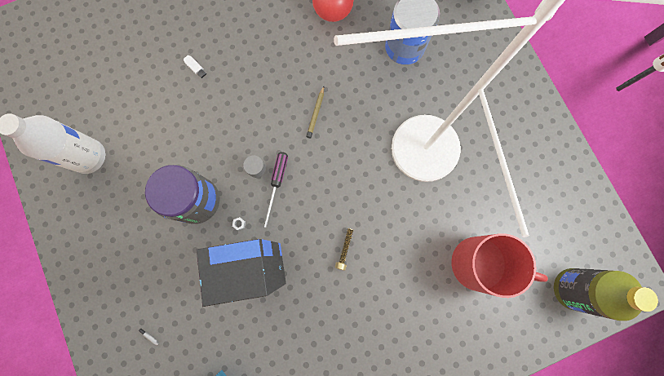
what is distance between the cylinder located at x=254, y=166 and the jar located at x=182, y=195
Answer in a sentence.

The 3D distance between the cylinder located at x=254, y=166 and the jar located at x=182, y=195 comes to 0.14 m.

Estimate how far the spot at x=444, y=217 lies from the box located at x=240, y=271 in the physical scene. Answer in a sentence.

In the real scene, the box located at x=240, y=271 and the spot at x=444, y=217 are separated by 0.37 m, point to point.

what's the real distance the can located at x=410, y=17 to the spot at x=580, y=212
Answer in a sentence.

The vector from the can located at x=410, y=17 to the spot at x=580, y=212 has a length of 0.44 m.

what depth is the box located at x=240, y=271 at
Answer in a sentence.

In this image, the depth of the box located at x=240, y=271 is roughly 0.48 m.

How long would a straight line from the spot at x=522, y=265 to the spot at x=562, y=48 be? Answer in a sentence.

The Euclidean distance from the spot at x=522, y=265 to the spot at x=562, y=48 measures 1.31 m.

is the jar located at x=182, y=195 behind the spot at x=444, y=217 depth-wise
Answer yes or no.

no

